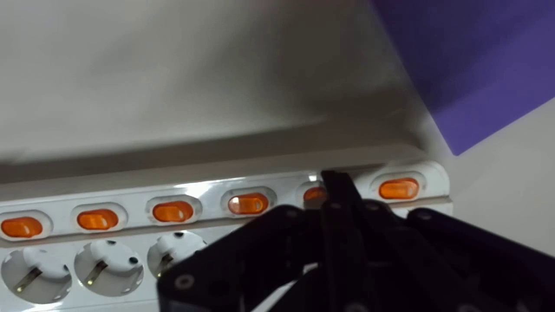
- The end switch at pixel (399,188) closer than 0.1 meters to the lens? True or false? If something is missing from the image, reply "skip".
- False
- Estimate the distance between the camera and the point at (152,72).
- 0.187 meters
